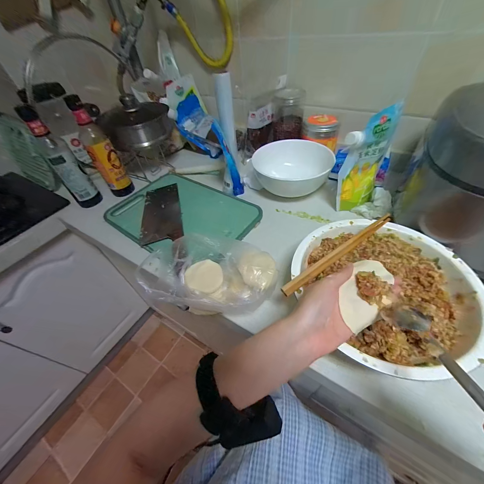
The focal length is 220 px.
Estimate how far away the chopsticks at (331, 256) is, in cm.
35.2
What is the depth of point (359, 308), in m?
0.26
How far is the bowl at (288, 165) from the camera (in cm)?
60.4
